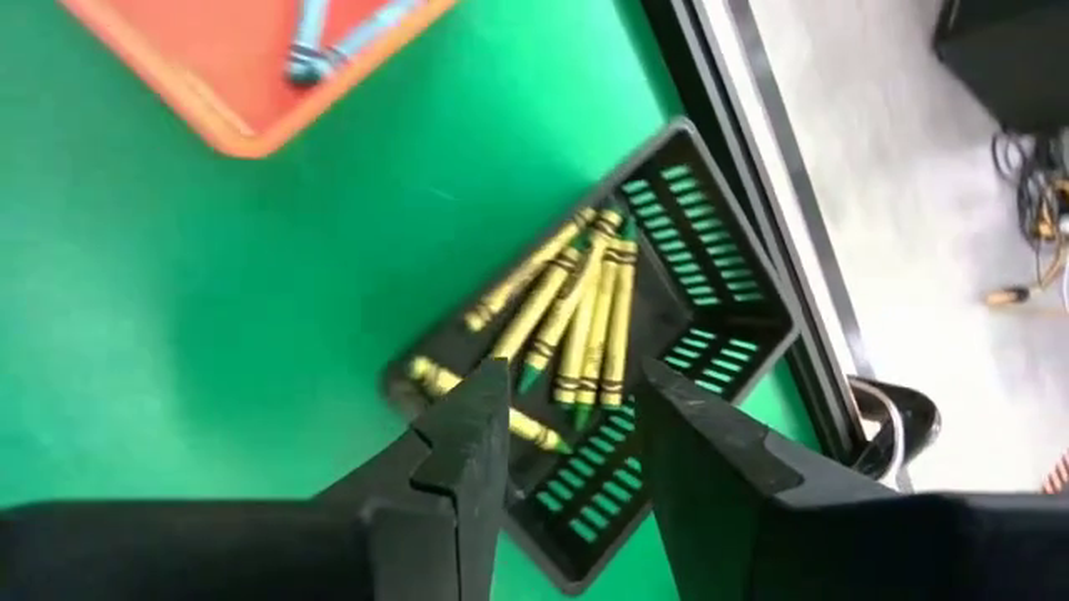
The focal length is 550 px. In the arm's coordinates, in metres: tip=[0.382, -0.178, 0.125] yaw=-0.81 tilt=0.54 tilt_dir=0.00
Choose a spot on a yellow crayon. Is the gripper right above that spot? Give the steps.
Yellow crayon: at (562, 267)
Going straight down, the gripper lands at: (444, 350)
Gap right in the picture ≈ 0.051 m
Gap up in the picture ≈ 0.035 m
Picture right, in the arm's axes = (cos(yaw), sin(yaw)) = (cos(-0.81), sin(-0.81)) = (0.689, -0.724)
Picture up, in the arm's axes = (-sin(yaw), cos(yaw)) = (0.724, 0.689)
Move = gap right × picture right + gap up × picture up = 0.051 × (0.689, -0.724) + 0.035 × (0.724, 0.689) = (0.060, -0.013) m
Target = tip + move = (0.382, -0.178) + (0.060, -0.013) = (0.442, -0.191) m
Distance to move = √(0.060² + (-0.013)²) = 0.061 m
Lined up (within 0.02 m)? 0.061 ≥ 0.02, so no
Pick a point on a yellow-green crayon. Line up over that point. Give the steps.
Yellow-green crayon: at (491, 303)
Going straight down, the gripper lands at: (444, 350)
Gap right in the picture ≈ 0.011 m
Gap up in the picture ≈ 0.019 m
Picture right, in the arm's axes = (cos(yaw), sin(yaw)) = (cos(-0.81), sin(-0.81)) = (0.689, -0.724)
Picture up, in the arm's axes = (-sin(yaw), cos(yaw)) = (0.724, 0.689)
Move = gap right × picture right + gap up × picture up = 0.011 × (0.689, -0.724) + 0.019 × (0.724, 0.689) = (0.021, 0.005) m
Target = tip + move = (0.382, -0.178) + (0.021, 0.005) = (0.403, -0.173) m
Distance to move = √(0.021² + 0.005²) = 0.022 m
Lined up before moving (within 0.02 m)? 0.022 ≥ 0.02, so no
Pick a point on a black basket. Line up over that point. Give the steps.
Black basket: at (710, 311)
Going straight down, the gripper lands at: (444, 350)
Gap right in the picture ≈ 0.133 m
Gap up in the picture ≈ 0.016 m
Picture right, in the arm's axes = (cos(yaw), sin(yaw)) = (cos(-0.81), sin(-0.81)) = (0.689, -0.724)
Picture up, in the arm's axes = (-sin(yaw), cos(yaw)) = (0.724, 0.689)
Move = gap right × picture right + gap up × picture up = 0.133 × (0.689, -0.724) + 0.016 × (0.724, 0.689) = (0.103, -0.085) m
Target = tip + move = (0.382, -0.178) + (0.103, -0.085) = (0.485, -0.263) m
Distance to move = √(0.103² + (-0.085)²) = 0.134 m
Lined up before moving (within 0.02 m)? 0.134 ≥ 0.02, so no
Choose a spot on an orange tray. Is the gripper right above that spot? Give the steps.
Orange tray: at (206, 47)
Going straight down, the gripper lands at: (444, 350)
Gap right in the picture ≈ -0.086 m
Gap up in the picture ≈ 0.107 m
Picture right, in the arm's axes = (cos(yaw), sin(yaw)) = (cos(-0.81), sin(-0.81)) = (0.689, -0.724)
Picture up, in the arm's axes = (-sin(yaw), cos(yaw)) = (0.724, 0.689)
Move = gap right × picture right + gap up × picture up = -0.086 × (0.689, -0.724) + 0.107 × (0.724, 0.689) = (0.018, 0.136) m
Target = tip + move = (0.382, -0.178) + (0.018, 0.136) = (0.400, -0.042) m
Distance to move = √(0.018² + 0.136²) = 0.137 m
Lined up (within 0.02 m)? 0.137 ≥ 0.02, so no
